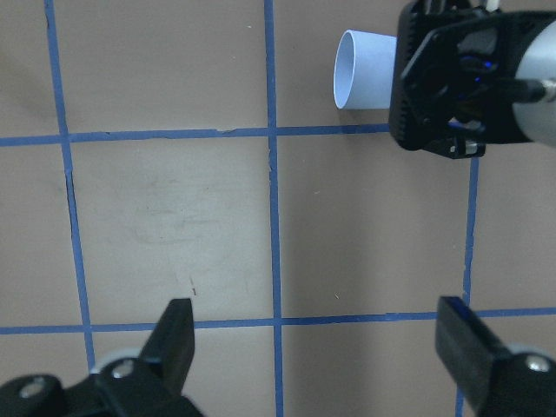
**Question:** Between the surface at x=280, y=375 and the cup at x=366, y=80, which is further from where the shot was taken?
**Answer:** The surface at x=280, y=375

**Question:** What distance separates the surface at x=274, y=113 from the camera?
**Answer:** 464 millimetres

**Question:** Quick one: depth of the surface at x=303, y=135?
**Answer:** 469 millimetres

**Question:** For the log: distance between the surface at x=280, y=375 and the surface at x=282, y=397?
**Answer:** 32 millimetres

